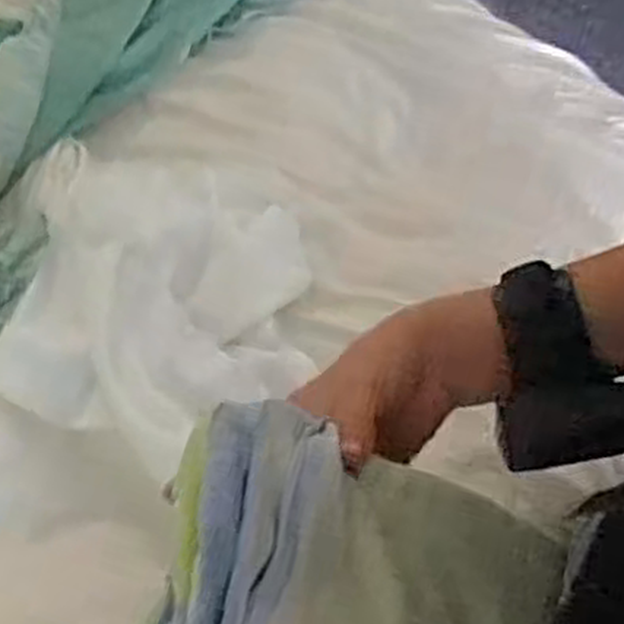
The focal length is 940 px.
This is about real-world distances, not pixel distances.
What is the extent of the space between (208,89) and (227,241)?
0.183 metres

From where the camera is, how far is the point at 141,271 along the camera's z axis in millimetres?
827

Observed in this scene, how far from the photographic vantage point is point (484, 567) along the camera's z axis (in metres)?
0.442

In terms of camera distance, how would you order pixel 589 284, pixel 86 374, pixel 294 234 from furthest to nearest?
1. pixel 294 234
2. pixel 86 374
3. pixel 589 284

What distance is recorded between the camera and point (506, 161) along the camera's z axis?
3.110 feet

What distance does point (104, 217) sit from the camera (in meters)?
0.836

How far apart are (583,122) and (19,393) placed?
604mm

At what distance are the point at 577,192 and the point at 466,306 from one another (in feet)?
1.677

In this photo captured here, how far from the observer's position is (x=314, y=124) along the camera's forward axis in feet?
3.112

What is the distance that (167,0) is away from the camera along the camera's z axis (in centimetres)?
99.7

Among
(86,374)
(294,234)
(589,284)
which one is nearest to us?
(589,284)

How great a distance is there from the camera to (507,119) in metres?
0.965

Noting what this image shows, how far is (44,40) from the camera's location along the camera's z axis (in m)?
0.910

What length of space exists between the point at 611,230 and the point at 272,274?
319 mm

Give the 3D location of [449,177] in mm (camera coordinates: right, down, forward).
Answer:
(129, -130, 936)

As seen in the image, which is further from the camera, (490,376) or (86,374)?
(86,374)

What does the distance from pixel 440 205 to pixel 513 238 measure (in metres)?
0.073

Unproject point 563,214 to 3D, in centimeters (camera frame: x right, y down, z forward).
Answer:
(23.1, -9.2, 93.0)

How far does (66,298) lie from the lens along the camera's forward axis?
0.785m

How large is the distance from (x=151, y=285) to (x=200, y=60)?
282 millimetres

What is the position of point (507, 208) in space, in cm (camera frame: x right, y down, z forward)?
(18.1, -9.9, 92.9)

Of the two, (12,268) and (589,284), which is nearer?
(589,284)
